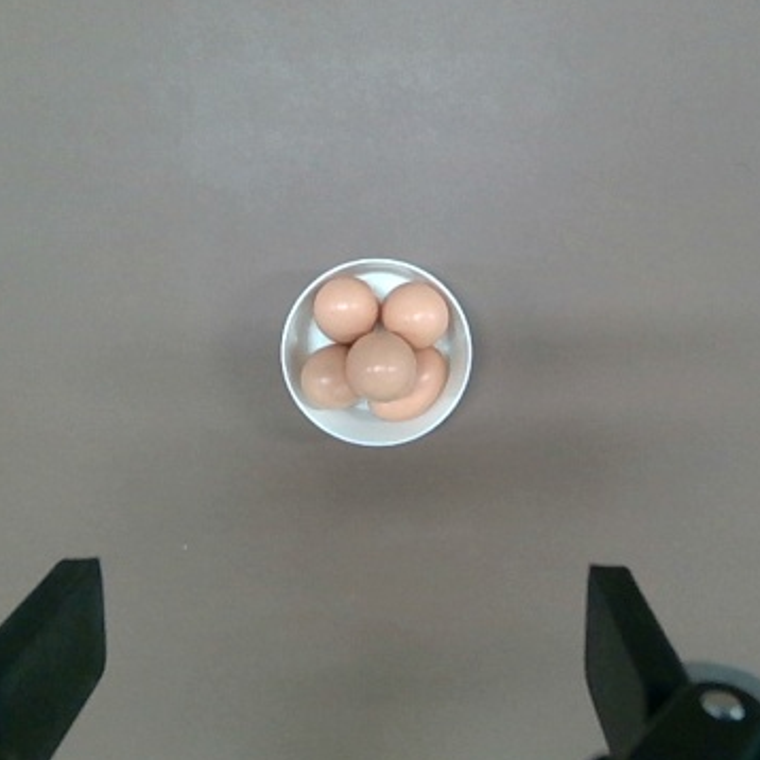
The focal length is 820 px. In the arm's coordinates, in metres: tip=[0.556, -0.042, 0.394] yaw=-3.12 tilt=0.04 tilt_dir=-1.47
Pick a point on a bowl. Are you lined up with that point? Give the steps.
Bowl: pixel (376, 355)
Where the gripper would land: (385, 336)
Gap right in the picture ≈ -0.005 m
Gap up in the picture ≈ -0.011 m
Picture right, in the arm's axes = (cos(yaw), sin(yaw)) = (cos(-3.12), sin(-3.12)) = (-1.000, -0.022)
Picture up, in the arm's axes = (-sin(yaw), cos(yaw)) = (0.022, -1.000)
Move = gap right * picture right + gap up * picture up = -0.005 * (-1.000, -0.022) + (-0.011) * (0.022, -1.000) = (0.005, 0.011) m
Target = tip + move = (0.556, -0.042) + (0.005, 0.011) = (0.561, -0.031) m
Distance to move = sqrt(0.005^2 + 0.011^2) = 0.012 m
Lined up (within 0.02 m)? 0.012 < 0.02, so yes
